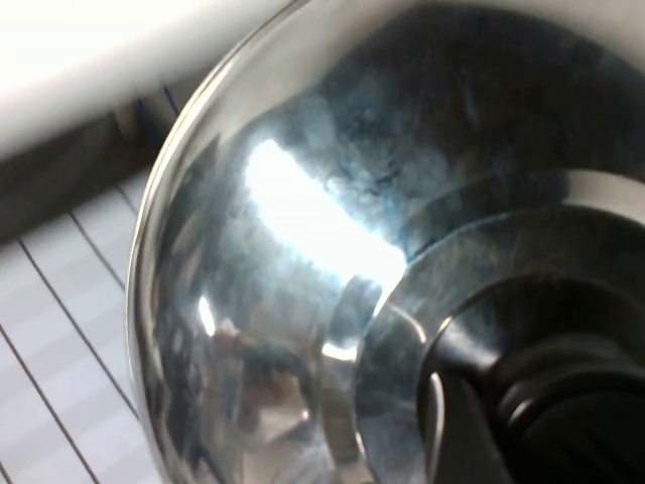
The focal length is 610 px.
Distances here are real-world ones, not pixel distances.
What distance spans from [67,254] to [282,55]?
35.2 centimetres

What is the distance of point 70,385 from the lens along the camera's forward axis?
403 millimetres

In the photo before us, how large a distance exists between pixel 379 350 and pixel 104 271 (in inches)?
13.67

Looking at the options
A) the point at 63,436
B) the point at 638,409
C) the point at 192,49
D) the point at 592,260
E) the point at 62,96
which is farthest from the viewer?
the point at 192,49

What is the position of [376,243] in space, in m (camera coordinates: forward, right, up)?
(0.148, 0.014, 0.003)

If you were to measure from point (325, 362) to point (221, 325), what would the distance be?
2.9cm

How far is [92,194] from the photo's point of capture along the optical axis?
0.487m

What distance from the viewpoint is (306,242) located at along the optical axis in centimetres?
15.1

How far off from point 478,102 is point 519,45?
0.015 m

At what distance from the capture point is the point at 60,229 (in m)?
0.468

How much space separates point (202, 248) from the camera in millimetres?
157

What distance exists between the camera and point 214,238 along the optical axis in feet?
0.513

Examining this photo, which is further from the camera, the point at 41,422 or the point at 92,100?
the point at 92,100

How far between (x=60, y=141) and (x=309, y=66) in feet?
1.362

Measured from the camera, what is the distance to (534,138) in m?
0.144

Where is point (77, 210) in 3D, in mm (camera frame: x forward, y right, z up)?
(478, -189, 35)

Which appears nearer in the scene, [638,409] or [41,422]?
[638,409]

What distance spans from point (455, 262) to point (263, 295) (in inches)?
1.89

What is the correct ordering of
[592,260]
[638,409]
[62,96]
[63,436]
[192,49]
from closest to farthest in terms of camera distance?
1. [638,409]
2. [592,260]
3. [63,436]
4. [62,96]
5. [192,49]

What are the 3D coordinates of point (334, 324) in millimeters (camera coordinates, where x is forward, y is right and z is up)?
(151, 3, -17)

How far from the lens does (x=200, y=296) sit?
0.158 meters

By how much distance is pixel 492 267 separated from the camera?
5.61 inches

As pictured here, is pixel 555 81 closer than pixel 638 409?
No
